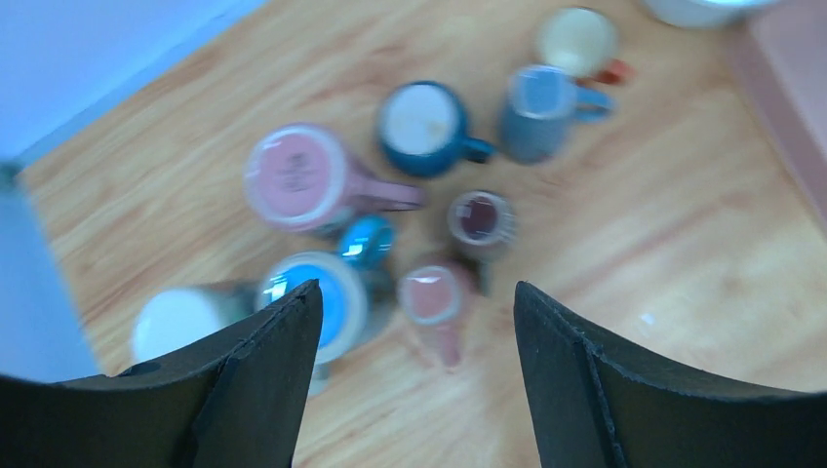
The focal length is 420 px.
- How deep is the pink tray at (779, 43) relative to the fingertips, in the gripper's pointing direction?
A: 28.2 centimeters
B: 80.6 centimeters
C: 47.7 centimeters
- A
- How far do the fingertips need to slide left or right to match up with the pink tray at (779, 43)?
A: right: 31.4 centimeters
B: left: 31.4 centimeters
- A
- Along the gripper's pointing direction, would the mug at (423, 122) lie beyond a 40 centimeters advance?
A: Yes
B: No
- B
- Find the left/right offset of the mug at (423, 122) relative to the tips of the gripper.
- Right: 0.3 centimeters
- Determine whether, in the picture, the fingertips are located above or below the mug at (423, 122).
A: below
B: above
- A
